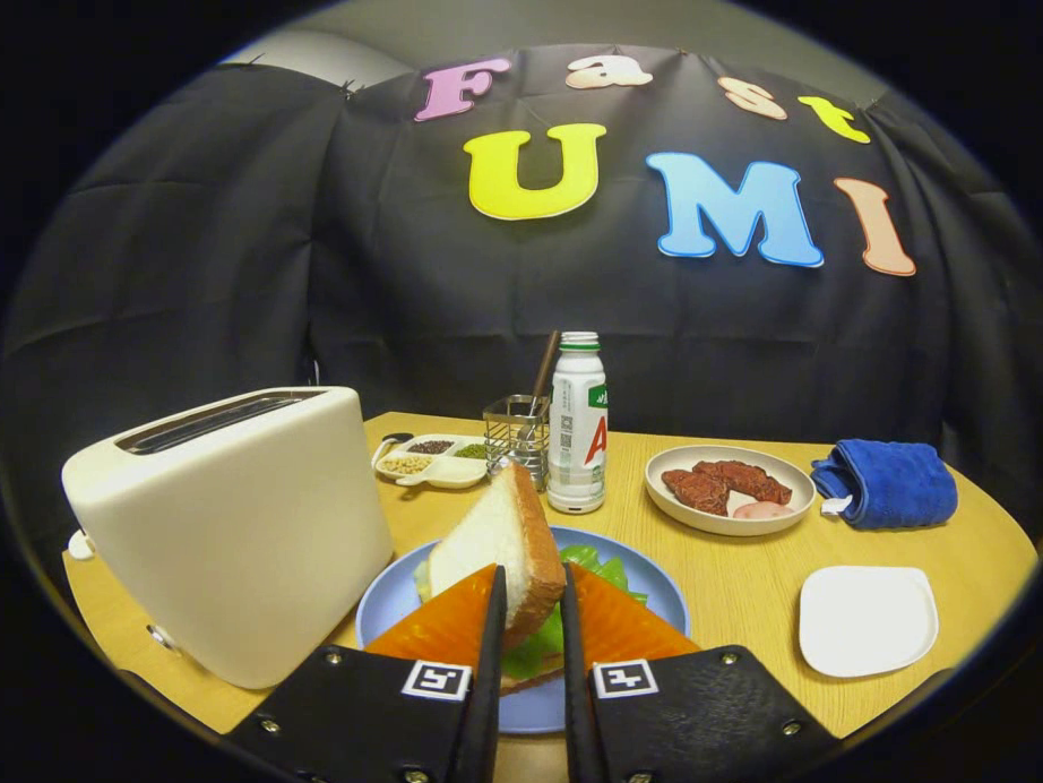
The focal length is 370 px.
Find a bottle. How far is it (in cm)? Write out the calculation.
Location: (577, 421)
Edges: (550, 421), (606, 423)
Apparent span = √((606 - 550)² + (423 - 421)²) = 56 px
Actual span ≈ 5.5 cm
Depth = focal length · actual span / apparent span = 370 · 5.5 / 56 = 36.3 cm
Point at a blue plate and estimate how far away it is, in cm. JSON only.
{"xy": [648, 588], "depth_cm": 22.1}
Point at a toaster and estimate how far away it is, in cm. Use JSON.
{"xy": [241, 521], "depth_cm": 12.3}
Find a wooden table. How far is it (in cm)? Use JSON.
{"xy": [756, 577], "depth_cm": 24.0}
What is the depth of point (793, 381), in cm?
57.4
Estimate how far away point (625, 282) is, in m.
0.61
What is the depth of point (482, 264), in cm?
66.1
